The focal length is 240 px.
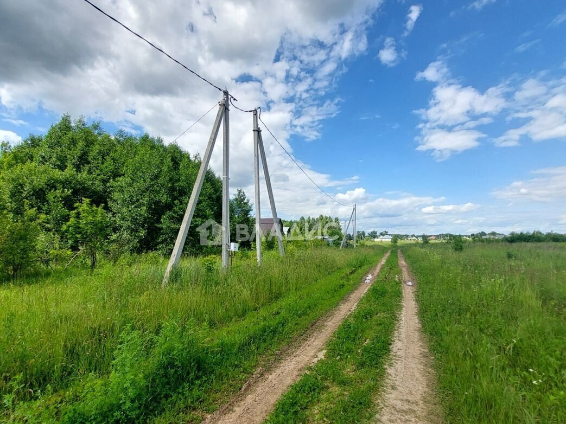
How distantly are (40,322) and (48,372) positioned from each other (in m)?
1.03

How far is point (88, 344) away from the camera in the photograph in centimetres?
342

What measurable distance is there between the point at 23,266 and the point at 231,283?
6.92 m

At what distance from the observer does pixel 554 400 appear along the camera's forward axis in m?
2.63

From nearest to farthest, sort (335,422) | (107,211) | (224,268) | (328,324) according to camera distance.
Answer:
(335,422) → (328,324) → (224,268) → (107,211)

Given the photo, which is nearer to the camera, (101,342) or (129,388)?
(129,388)

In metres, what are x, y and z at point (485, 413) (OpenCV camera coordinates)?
(2.11, 2.13, 2.58)

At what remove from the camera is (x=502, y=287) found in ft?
21.7

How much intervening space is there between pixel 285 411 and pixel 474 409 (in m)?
2.03

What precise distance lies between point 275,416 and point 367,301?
516cm

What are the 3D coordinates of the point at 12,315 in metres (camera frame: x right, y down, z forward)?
(-4.08, 1.57, 3.33)

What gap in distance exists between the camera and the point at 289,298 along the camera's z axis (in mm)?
6803

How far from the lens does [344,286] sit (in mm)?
8959

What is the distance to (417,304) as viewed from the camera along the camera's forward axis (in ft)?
23.1

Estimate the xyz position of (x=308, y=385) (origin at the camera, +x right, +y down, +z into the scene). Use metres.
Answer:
(0.32, 2.27, 3.08)

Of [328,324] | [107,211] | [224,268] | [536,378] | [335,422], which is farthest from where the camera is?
[107,211]

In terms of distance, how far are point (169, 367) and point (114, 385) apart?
2.26 ft

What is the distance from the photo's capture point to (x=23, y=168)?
13546mm

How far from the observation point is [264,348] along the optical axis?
13.4 ft

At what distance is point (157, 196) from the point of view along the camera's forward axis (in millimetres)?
16377

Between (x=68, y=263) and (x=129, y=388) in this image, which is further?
(x=68, y=263)

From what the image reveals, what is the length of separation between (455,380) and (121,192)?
19.2 meters

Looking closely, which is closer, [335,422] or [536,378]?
[335,422]
